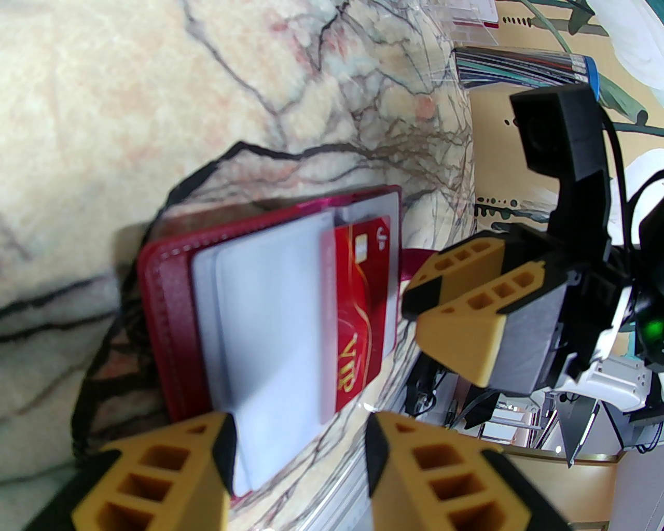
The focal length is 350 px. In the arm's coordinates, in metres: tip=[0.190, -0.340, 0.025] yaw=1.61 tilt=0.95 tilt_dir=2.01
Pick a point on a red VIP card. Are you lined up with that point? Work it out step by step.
Red VIP card: at (363, 244)
Spot straight below the gripper: (253, 401)
Gap right in the picture ≈ 0.063 m
Gap up in the picture ≈ 0.043 m
Picture right, in the arm's axes = (cos(yaw), sin(yaw)) = (cos(1.61), sin(1.61)) = (-0.039, 0.999)
Picture up, in the arm's axes = (-sin(yaw), cos(yaw)) = (-0.999, -0.039)
Move = gap right × picture right + gap up × picture up = 0.063 × (-0.039, 0.999) + 0.043 × (-0.999, -0.039) = (-0.045, 0.061) m
Goal = tip + move = (0.190, -0.340) + (-0.045, 0.061) = (0.145, -0.279) m
Distance to move = √((-0.045)² + 0.061²) = 0.076 m
Lined up (within 0.02 m)? 0.076 ≥ 0.02, so no
